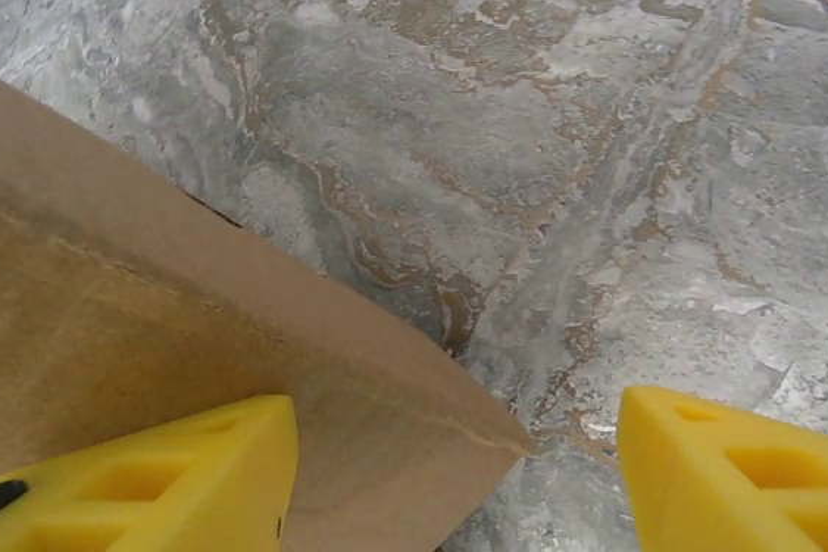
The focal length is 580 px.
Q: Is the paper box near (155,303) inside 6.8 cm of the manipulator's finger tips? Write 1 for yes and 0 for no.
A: 1
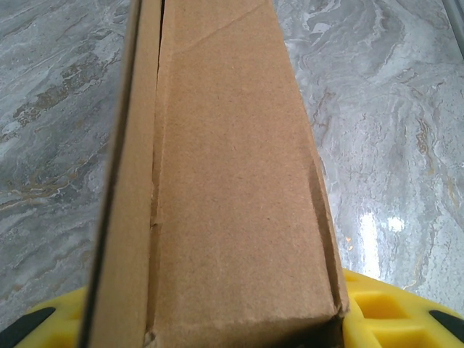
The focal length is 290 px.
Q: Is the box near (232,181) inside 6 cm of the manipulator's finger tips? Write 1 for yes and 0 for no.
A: 1
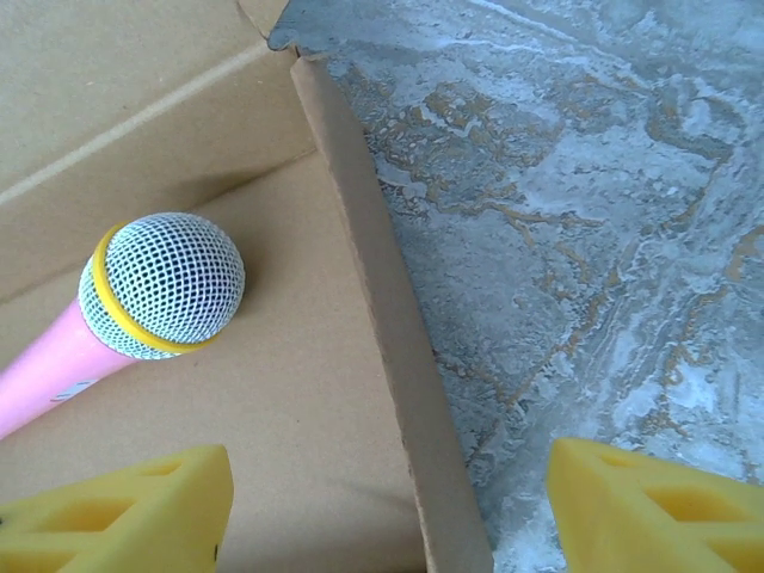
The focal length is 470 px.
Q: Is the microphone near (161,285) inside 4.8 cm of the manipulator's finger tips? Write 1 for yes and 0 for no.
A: 0
